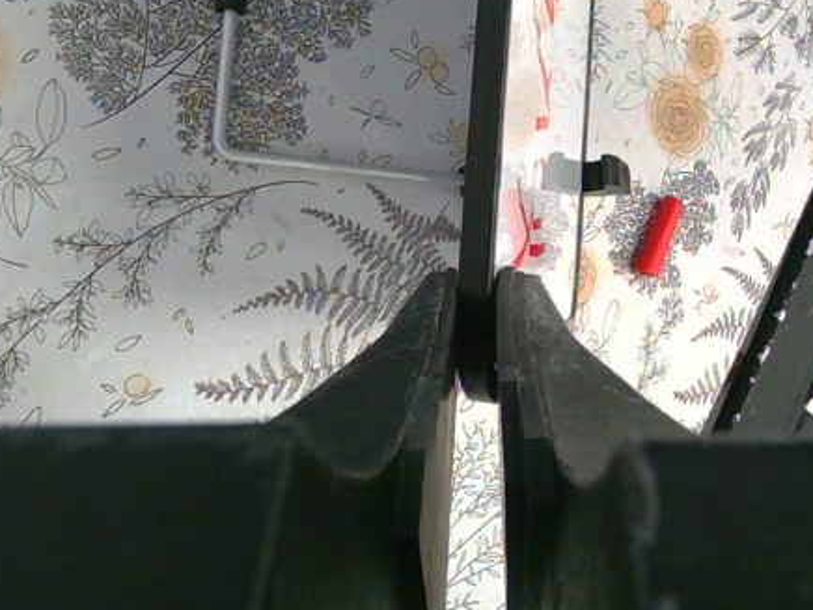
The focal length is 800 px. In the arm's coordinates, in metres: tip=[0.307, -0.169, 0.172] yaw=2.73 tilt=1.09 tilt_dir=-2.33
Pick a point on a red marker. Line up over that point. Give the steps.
Red marker: pixel (666, 211)
Going straight down, the gripper lands at: (246, 288)
Offset right in the picture ≈ 0.201 m
Offset up in the picture ≈ 0.037 m
Picture right, in the arm's axes = (cos(yaw), sin(yaw)) = (cos(2.73), sin(2.73)) = (-0.916, 0.400)
Picture up, in the arm's axes = (-sin(yaw), cos(yaw)) = (-0.400, -0.916)
Move = offset right × picture right + offset up × picture up = 0.201 × (-0.916, 0.400) + 0.037 × (-0.400, -0.916) = (-0.199, 0.047) m
Target = tip + move = (0.307, -0.169) + (-0.199, 0.047) = (0.108, -0.122) m
Length of the move = √((-0.199)² + 0.047²) = 0.204 m
Already lined up (within 0.02 m)? 0.204 ≥ 0.02, so no
